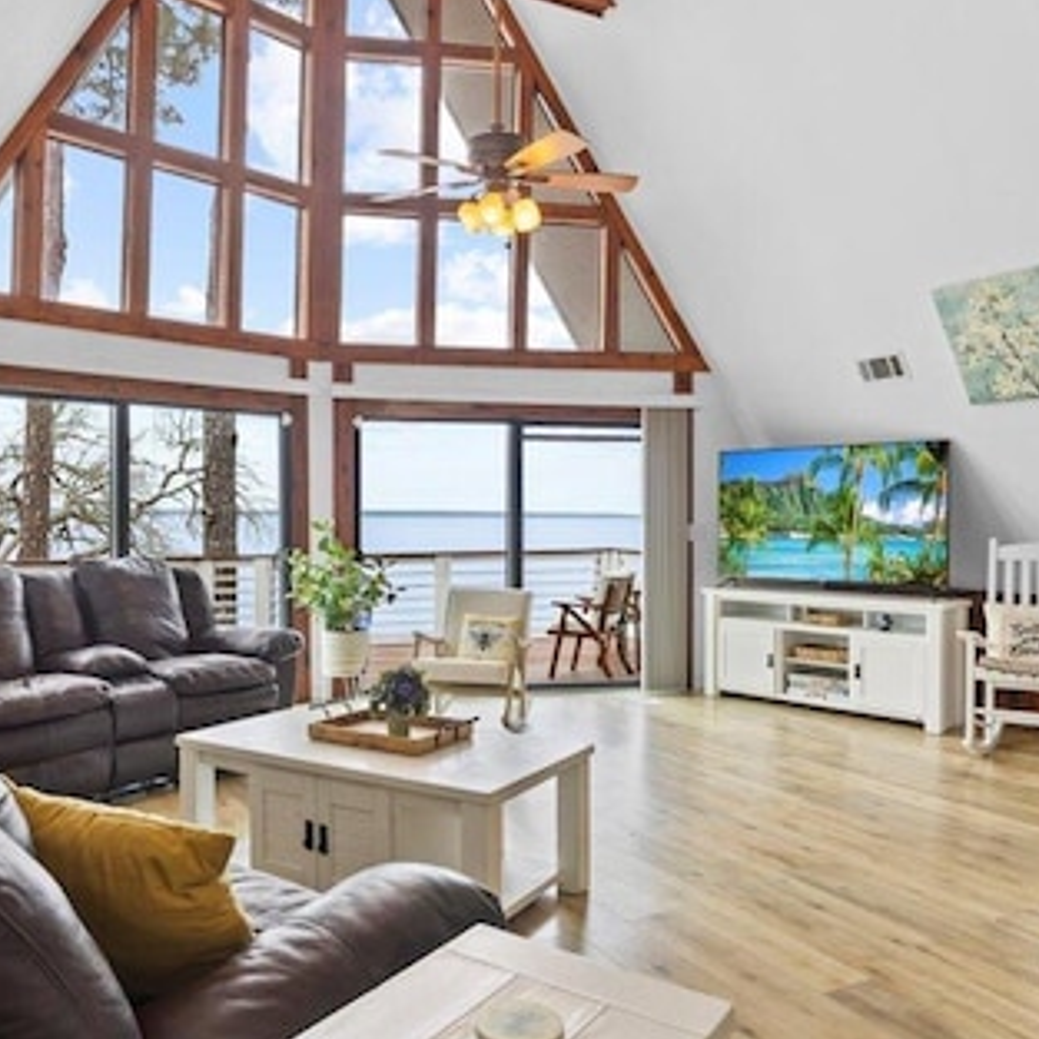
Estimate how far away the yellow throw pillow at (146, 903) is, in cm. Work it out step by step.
Opposite edges: (12, 786), (153, 994)
Physical size ≈ 34.4 cm
Size in the image = √((153 - 12)² + (994 - 786)²) = 251 px
Focal length ≈ 970 px
Distance from the camera = focal length · physical size / size in the image = 970 · 34.4 / 251 = 132.9 cm
